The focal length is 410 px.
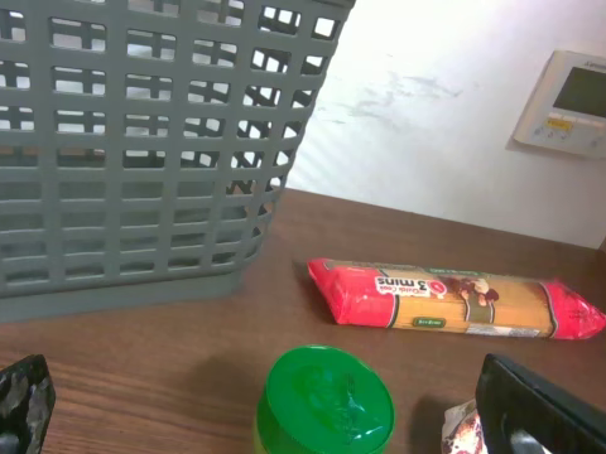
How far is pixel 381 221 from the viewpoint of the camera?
23.77 inches

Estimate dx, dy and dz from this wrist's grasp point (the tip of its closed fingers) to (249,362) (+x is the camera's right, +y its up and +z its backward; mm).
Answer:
(-34, -71, -221)

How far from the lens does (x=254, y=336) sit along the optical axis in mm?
341

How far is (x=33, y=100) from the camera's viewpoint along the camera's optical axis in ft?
0.65

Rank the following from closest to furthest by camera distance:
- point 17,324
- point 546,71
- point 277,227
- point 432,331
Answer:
1. point 17,324
2. point 432,331
3. point 277,227
4. point 546,71

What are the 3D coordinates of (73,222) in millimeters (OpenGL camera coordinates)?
(-150, 3, -255)

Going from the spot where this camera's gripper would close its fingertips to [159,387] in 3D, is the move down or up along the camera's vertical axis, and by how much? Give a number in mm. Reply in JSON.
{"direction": "down", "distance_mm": 77}

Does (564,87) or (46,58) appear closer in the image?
(46,58)

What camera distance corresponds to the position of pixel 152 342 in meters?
0.31

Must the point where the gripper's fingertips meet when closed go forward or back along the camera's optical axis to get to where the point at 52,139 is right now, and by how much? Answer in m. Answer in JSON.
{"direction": "forward", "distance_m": 0.119}

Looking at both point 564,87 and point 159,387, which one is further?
point 564,87

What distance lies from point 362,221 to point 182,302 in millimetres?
311

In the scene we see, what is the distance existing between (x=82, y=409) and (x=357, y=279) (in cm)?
24.5

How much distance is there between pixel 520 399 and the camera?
0.08 meters

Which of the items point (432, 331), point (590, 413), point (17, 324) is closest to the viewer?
point (590, 413)

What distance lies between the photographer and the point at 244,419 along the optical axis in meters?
0.27

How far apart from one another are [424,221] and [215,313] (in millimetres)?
398

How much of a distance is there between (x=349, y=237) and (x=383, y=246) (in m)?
0.04

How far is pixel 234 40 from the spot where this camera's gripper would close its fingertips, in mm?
194

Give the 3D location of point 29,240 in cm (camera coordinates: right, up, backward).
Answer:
(-17.4, -0.8, -24.5)

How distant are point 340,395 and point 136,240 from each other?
0.605 feet

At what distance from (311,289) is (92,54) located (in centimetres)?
28.9

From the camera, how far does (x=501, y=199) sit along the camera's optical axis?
2.154 ft

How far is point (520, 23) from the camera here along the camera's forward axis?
21.05 inches

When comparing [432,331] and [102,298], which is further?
[432,331]

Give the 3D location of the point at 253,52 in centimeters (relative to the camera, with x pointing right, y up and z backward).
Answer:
(-3.0, 10.2, -23.7)

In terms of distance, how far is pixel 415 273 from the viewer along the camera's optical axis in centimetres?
42.3
